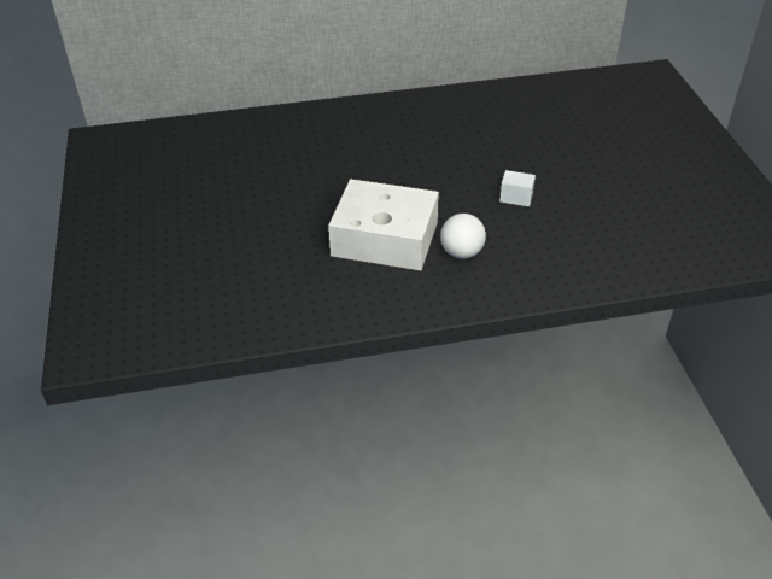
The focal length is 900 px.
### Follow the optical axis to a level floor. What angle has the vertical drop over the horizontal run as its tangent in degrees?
44°

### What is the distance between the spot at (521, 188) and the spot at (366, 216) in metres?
0.22 m

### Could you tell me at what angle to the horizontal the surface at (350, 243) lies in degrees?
90°

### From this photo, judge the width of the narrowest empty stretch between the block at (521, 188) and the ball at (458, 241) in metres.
0.09 m

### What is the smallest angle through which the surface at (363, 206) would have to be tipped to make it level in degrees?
0°

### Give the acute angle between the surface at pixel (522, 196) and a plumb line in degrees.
0°

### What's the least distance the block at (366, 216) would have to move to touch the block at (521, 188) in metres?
0.10 m

